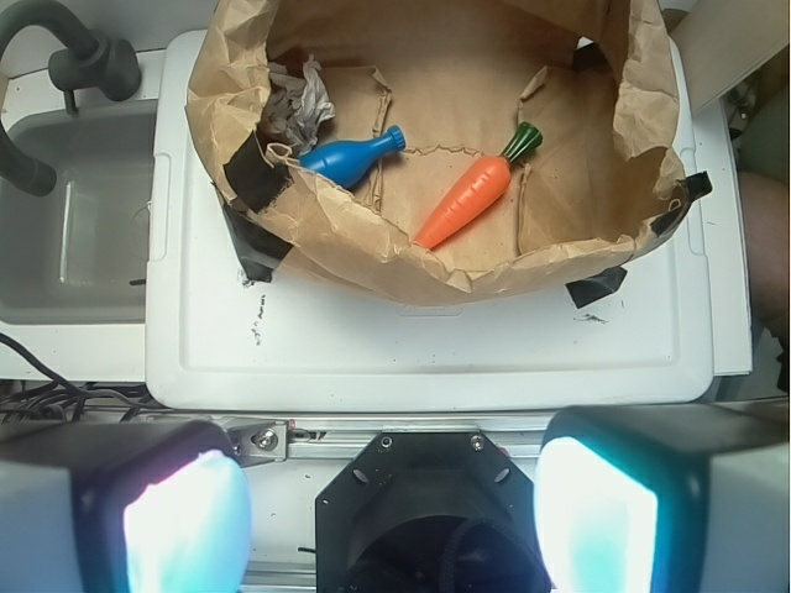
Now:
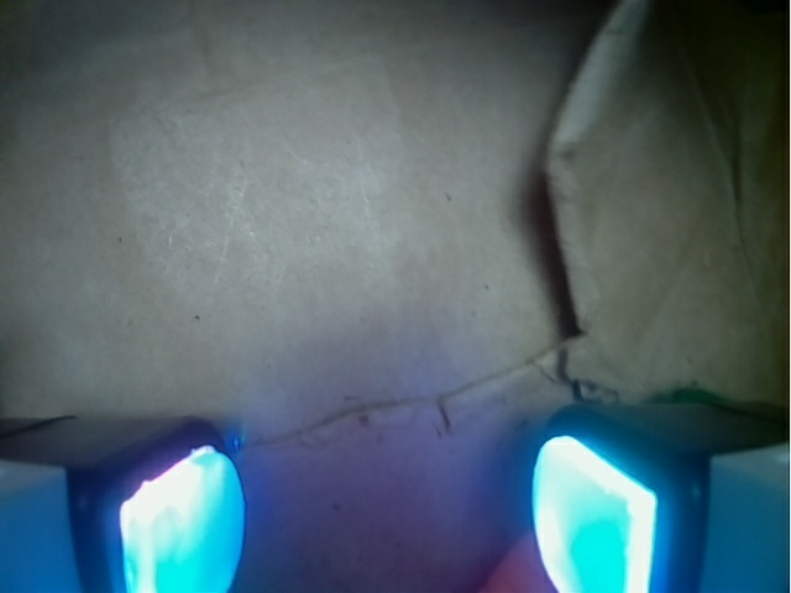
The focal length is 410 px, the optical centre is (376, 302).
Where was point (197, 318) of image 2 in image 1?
[435, 117]
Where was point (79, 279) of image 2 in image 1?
[415, 102]
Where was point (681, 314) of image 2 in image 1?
[555, 155]
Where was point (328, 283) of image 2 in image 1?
[464, 119]
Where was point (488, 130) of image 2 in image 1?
[514, 97]
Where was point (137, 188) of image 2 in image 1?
[432, 88]
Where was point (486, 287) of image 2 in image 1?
[501, 131]
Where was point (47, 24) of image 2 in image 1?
[424, 49]
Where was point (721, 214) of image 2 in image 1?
[578, 133]
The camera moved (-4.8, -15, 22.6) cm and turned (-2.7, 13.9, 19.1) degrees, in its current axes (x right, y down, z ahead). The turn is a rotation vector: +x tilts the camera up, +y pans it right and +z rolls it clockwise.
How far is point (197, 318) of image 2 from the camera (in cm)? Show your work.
In image 1: (435, 117)
Lens distortion: small
Corrected for the turn = (435, 117) rotated by (2.7, -13.9, -19.1) degrees = (267, 98)
Parallax in y = 98 − 318 = -220 px
Pixels from centre = 98 − 302 = -204 px
Depth = (focal length × move down − pixels from centre × move ahead) / parallax = (410 × (-15) − (-204) × 22.6) / (-220) = (-6150 − (-4610.4)) / (-220) = -1539.6 / (-220) = 7.0 cm
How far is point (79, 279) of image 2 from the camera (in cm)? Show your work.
In image 1: (415, 102)
Lens distortion: too large to triangulate
Estimated depth ≈ 6.2 cm
